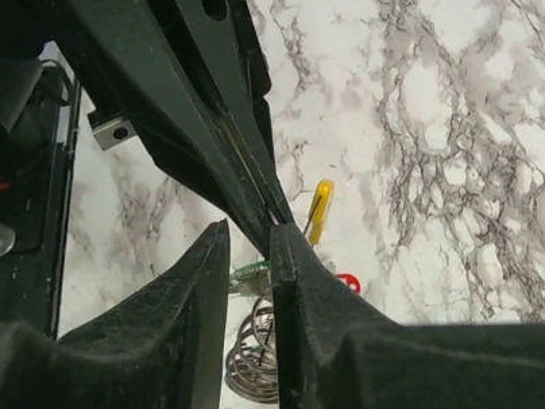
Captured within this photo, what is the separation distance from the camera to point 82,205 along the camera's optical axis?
18.78 inches

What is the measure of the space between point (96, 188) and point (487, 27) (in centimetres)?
45.8

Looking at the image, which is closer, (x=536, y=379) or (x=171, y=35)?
(x=536, y=379)

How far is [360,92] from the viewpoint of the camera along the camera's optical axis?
54.2 cm

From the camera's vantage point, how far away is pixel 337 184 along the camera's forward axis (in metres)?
0.496

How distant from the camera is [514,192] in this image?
1.639 feet

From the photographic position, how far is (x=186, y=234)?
0.469 metres

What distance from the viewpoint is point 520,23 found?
0.594m

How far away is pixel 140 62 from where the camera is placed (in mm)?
156

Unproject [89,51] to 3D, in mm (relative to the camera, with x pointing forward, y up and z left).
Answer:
(160, 47, 56)

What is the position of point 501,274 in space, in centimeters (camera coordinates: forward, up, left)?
(46.4, -6.1, -19.9)

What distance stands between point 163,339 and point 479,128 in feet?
1.695

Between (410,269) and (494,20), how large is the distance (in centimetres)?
32.6

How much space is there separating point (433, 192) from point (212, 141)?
0.372 metres

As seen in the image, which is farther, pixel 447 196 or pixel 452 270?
pixel 447 196

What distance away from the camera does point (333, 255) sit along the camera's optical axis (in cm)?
46.6

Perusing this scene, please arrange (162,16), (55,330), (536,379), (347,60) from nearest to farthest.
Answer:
(536,379) → (162,16) → (55,330) → (347,60)

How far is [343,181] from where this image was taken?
49.7cm

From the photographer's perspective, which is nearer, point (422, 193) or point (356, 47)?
point (422, 193)

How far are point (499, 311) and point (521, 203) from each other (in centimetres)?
10.9

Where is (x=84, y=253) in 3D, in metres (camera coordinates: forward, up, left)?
(0.459, -0.041, 0.161)

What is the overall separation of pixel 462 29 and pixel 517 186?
20.1 centimetres

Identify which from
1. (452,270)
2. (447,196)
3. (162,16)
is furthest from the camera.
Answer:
(447,196)
